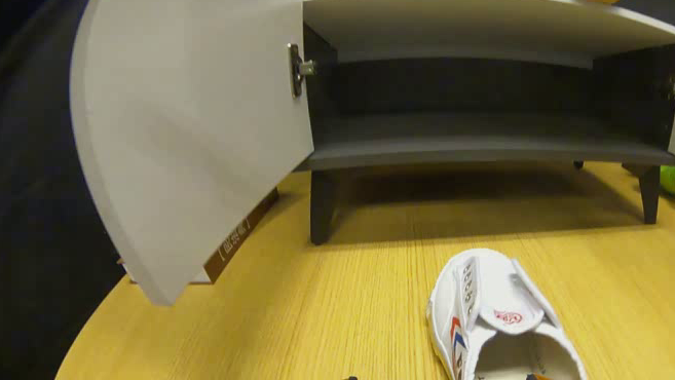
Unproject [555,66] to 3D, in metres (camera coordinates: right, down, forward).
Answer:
(0.347, -0.270, 0.448)

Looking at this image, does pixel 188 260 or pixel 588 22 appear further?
pixel 588 22

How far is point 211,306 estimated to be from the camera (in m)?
0.311

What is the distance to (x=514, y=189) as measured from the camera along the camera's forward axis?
1.445ft

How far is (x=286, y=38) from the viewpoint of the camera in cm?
26.0

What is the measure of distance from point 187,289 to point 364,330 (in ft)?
0.751

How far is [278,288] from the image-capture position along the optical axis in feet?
1.050

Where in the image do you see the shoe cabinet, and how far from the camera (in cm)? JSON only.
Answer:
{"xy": [476, 148], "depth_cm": 30.1}

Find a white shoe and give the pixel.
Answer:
(495, 364)

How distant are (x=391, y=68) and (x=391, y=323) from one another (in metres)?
0.450

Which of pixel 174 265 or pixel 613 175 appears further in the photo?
pixel 613 175

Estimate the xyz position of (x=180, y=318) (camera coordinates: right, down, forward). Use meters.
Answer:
(-0.181, 0.138, 0.301)

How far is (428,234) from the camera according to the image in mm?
363

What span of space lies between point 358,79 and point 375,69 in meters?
0.035

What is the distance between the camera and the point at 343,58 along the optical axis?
51.8 centimetres

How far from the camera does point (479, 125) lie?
39.4 centimetres

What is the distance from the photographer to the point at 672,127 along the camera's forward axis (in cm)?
24.1

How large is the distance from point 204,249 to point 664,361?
33.0 cm

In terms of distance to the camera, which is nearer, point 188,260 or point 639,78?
point 188,260
